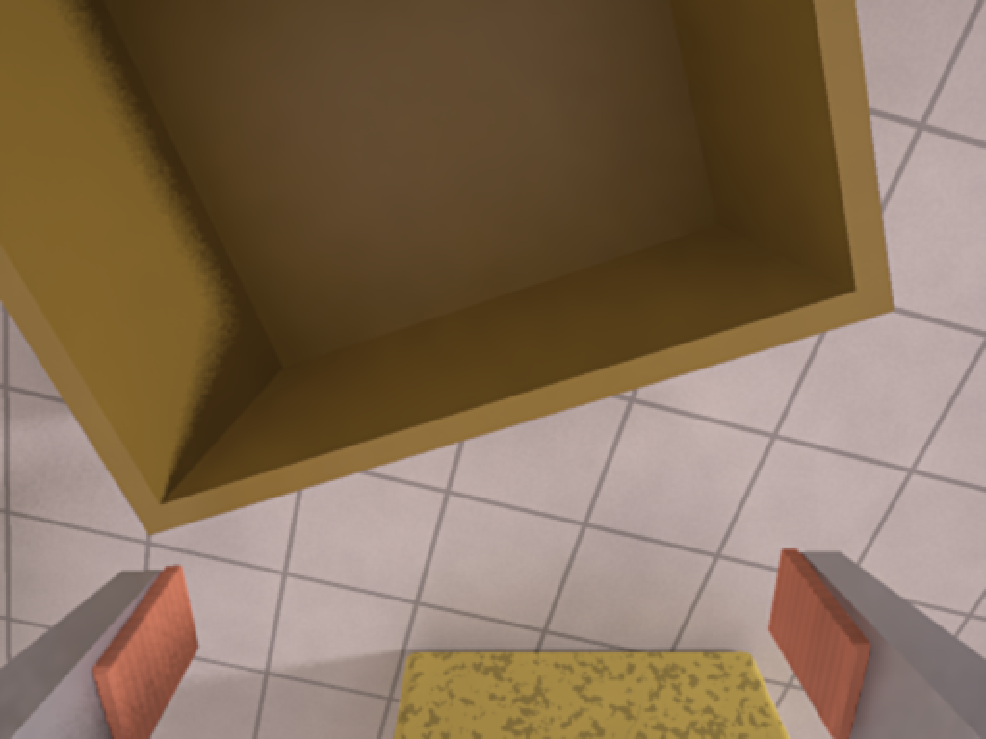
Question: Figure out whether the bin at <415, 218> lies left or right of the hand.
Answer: Left

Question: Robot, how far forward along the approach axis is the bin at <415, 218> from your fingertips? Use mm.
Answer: Approximately 72 mm

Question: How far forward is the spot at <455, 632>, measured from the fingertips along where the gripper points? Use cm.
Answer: Approximately 7.6 cm

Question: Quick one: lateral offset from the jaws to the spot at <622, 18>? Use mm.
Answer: Right: 29 mm

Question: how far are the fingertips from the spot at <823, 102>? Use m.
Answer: Approximately 0.080 m

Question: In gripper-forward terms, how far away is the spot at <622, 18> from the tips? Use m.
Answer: Approximately 0.069 m

